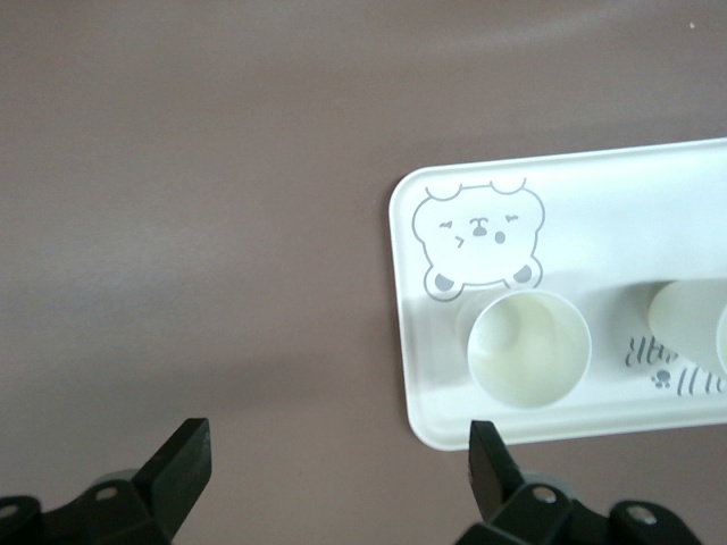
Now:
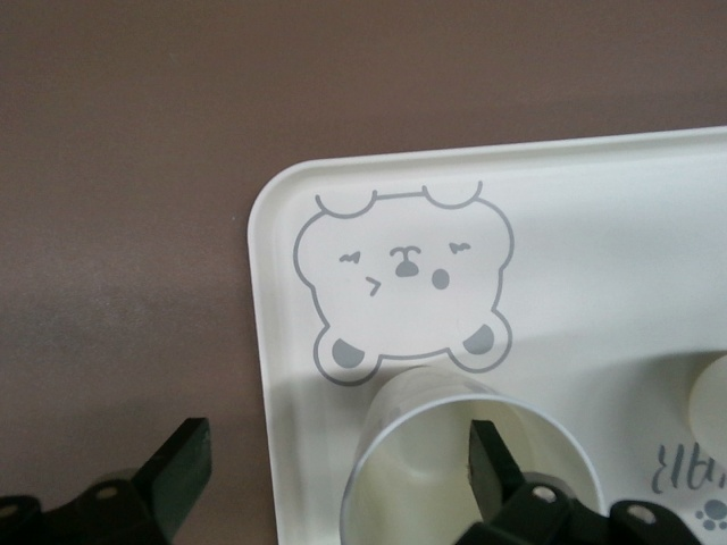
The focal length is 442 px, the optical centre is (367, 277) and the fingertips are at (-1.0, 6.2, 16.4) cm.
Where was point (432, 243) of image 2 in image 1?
[495, 215]
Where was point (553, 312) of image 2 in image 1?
[568, 257]
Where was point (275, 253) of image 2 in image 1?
[401, 223]
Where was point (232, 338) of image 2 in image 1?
[375, 275]
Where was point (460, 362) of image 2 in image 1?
[511, 287]
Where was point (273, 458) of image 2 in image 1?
[403, 346]
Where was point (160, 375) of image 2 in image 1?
[332, 298]
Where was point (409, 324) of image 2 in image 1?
[481, 264]
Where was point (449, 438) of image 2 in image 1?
[506, 332]
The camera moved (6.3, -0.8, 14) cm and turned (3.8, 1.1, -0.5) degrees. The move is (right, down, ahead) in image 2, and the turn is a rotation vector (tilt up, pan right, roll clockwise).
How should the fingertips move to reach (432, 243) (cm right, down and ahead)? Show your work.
Same point in image 1: (495, 215)
Lens distortion: small
Without the rotation = (495, 215) rotated by (-3.8, -1.1, 0.5) degrees = (485, 246)
Disparity in x = 485 - 432 = 53 px
Pixels from centre = 485 - 367 = 118 px
Depth = (focal length × move right - pixels from centre × move ahead) / disparity = (442 × 6.3 - 118 × 14) / 53 = (2784.6 - 1652) / 53 = 1132.6 / 53 = 21.4 cm
Right of the camera = (x - centre x) × depth / focal length = (432 - 367) × 21.4 / 442 = 3.1 cm
Down from the camera = (y - centre y) × depth / focal length = (243 - 277) × 21.4 / 442 = -1.6 cm
From the fingertips = (right, down, depth) - fingertips = (3.1, -1.6, 21.4) - (-1.0, 6.2, 16.4) = (4.1, -7.8, 5.0) cm
Would closing now pinch that exact spot? no
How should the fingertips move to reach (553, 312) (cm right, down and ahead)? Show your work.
Same point in image 1: (568, 257)
Lens distortion: small
Without the rotation = (568, 257) rotated by (-3.8, -1.1, 0.5) degrees = (558, 288)
Disparity in y = 288 - 312 = -24 px
Pixels from centre = 288 - 277 = 11 px
Depth = (focal length × move down - pixels from centre × move ahead) / disparity = (442 × (-0.8) - 11 × 14) / (-24) = (-353.6 - 154) / (-24) = -507.6 / (-24) = 21.2 cm
Right of the camera = (x - centre x) × depth / focal length = (553 - 367) × 21.2 / 442 = 8.9 cm
Down from the camera = (y - centre y) × depth / focal length = (312 - 277) × 21.2 / 442 = 1.7 cm
From the fingertips = (right, down, depth) - fingertips = (8.9, 1.7, 21.2) - (-1.0, 6.2, 16.4) = (9.9, -4.5, 4.8) cm
Would closing now pinch that exact spot? no
